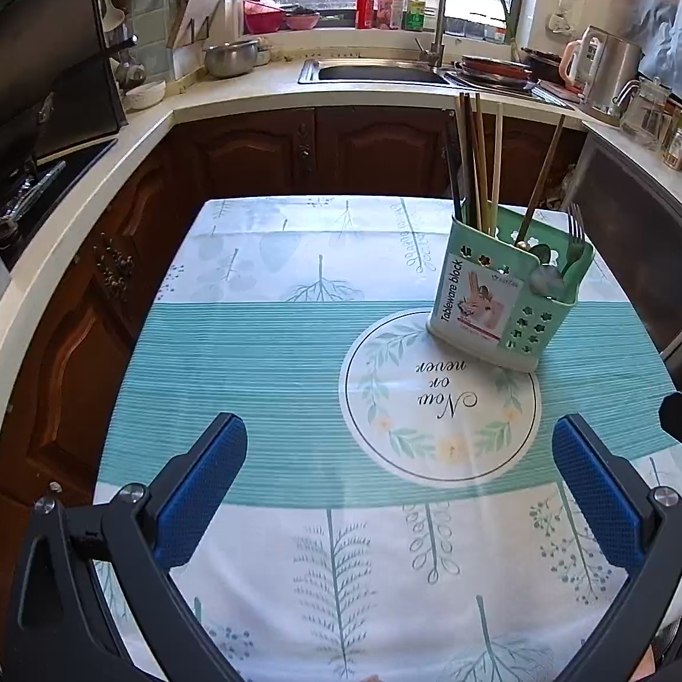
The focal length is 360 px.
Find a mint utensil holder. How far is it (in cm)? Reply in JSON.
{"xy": [487, 312], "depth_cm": 34.8}
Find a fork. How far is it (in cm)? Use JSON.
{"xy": [573, 248], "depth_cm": 31.7}
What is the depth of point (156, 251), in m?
0.678
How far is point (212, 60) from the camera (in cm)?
81.8
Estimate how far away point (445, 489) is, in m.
0.291
